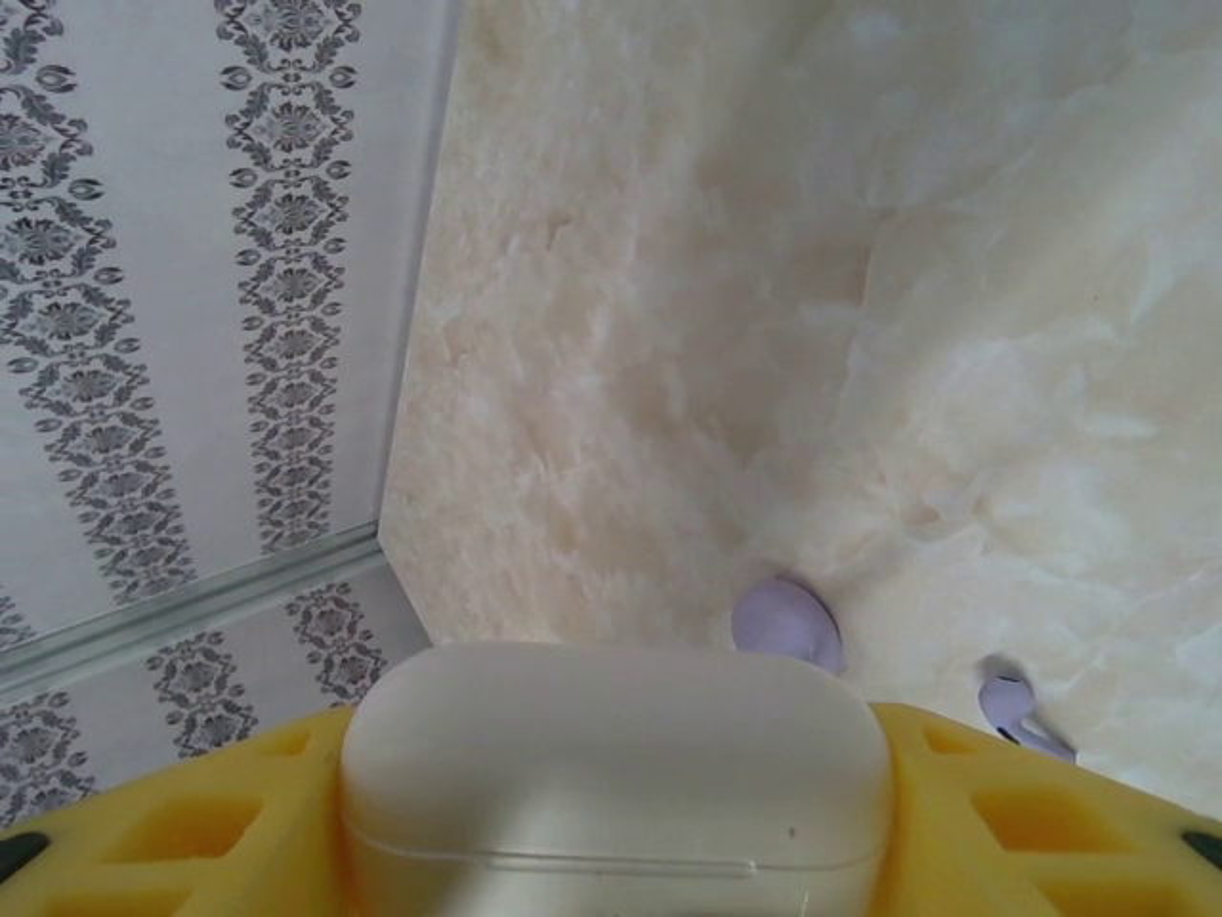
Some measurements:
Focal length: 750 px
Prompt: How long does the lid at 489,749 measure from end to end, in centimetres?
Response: Looks like 5.4 centimetres.

